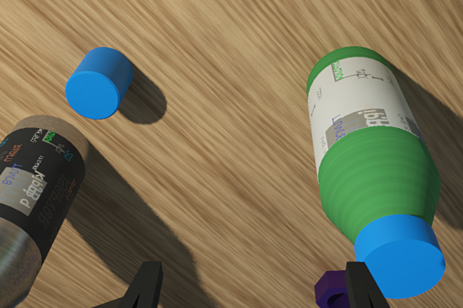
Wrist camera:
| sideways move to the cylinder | 3.1 inches left |
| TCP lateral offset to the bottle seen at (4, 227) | 4.5 inches left |
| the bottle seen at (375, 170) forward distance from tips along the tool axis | 2.7 inches |
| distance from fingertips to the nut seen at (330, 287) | 10.0 inches |
